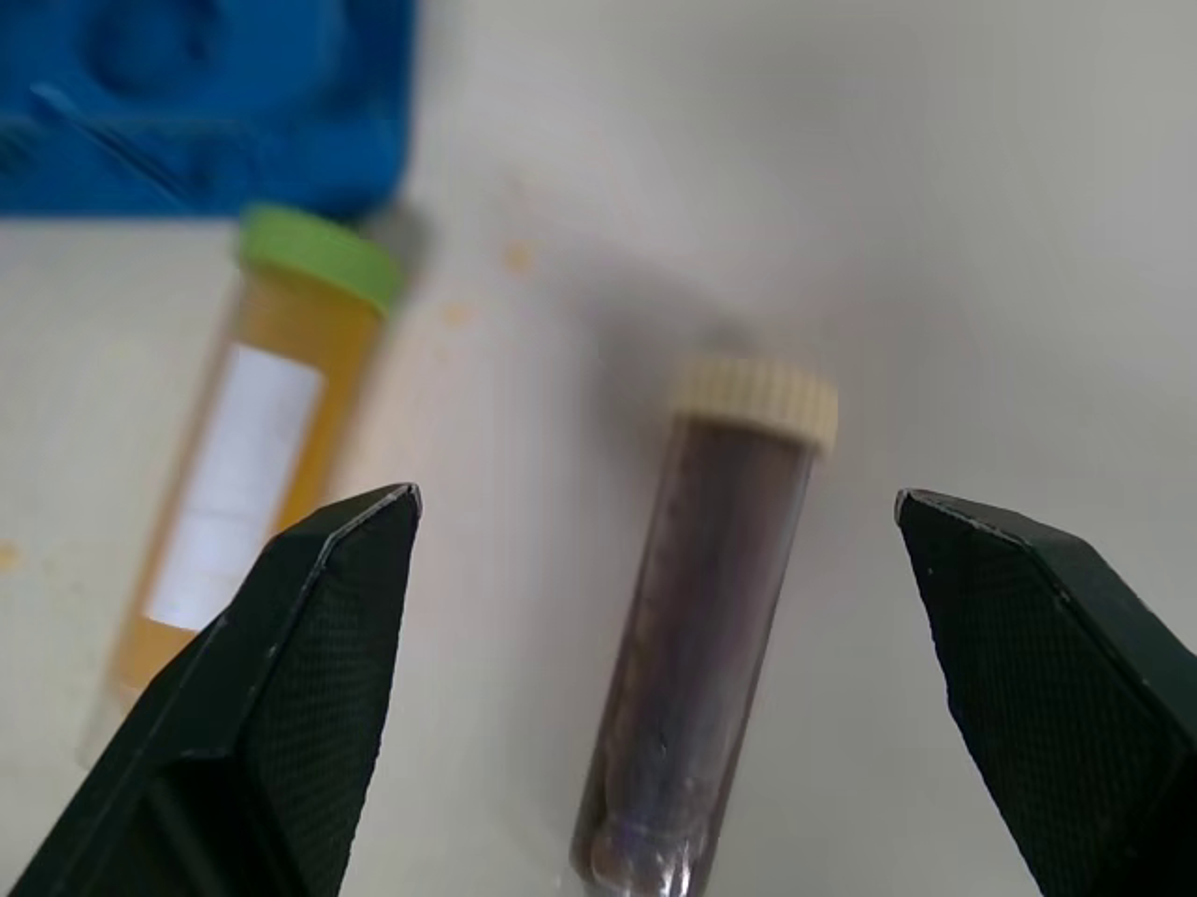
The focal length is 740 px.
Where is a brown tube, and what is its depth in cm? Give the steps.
Pixel: (702, 619)
Edges: (628, 615), (765, 645)
Size in the image = sqrt((765 - 628)^2 + (645 - 615)^2) = 140 px
True size: about 2.7 cm
Distance = focal length * true size / size in the image = 740 * 2.7 / 140 = 14.3 cm
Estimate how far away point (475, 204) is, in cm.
18.0
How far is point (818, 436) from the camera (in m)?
0.146
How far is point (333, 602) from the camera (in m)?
0.072
